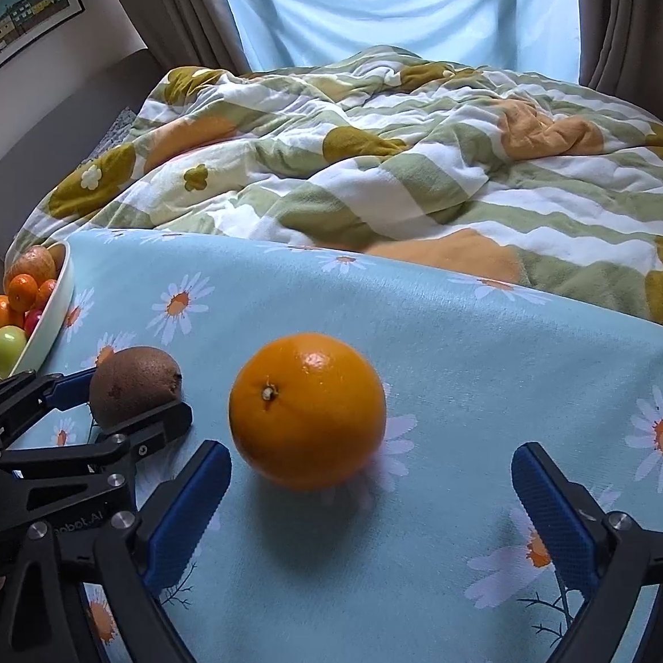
The real width of the large orange at (x=306, y=403) is roughly 5.3 cm.
A string stretched from the pale blue cloth at (x=391, y=586) to the large orange at (x=306, y=403) would measure 8.1 cm.
The distance between the lens and the pale blue cloth at (x=391, y=586) is 11.3 cm.
